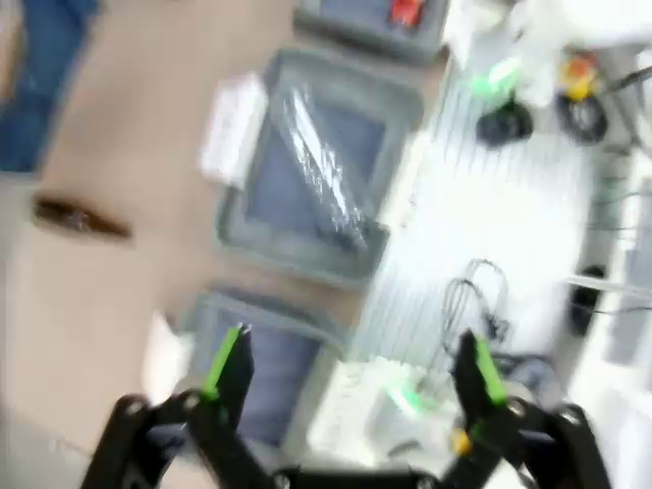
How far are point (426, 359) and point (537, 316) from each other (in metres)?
0.290

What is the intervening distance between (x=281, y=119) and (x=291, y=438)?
493mm

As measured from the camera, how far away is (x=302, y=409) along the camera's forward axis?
54.3cm

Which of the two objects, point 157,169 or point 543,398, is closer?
point 157,169

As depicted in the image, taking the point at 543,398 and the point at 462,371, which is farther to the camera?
the point at 543,398

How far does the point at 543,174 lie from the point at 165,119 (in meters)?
0.762

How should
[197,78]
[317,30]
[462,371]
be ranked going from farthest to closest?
[197,78] > [317,30] > [462,371]

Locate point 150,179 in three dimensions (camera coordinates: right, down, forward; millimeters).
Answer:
(-269, -107, 514)

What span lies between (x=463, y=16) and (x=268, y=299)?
522 millimetres

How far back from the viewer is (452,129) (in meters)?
0.689

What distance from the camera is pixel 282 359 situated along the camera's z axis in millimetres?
545

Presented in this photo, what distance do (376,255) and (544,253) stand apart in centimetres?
49.5

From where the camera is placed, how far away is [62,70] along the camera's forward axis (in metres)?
0.473

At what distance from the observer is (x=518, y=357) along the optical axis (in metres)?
0.734

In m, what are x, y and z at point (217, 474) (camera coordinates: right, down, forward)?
(-0.025, 0.052, 0.072)

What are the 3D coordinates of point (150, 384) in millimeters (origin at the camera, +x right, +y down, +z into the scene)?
(-265, 203, 489)

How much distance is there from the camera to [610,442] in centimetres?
53.4

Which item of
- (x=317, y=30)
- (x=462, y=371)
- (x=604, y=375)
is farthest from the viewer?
(x=604, y=375)

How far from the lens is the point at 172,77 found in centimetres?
50.6

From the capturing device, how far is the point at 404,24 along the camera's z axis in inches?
19.97

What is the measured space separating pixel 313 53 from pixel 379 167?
191 millimetres

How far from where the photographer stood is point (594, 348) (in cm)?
63.9

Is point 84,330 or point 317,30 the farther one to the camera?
point 84,330
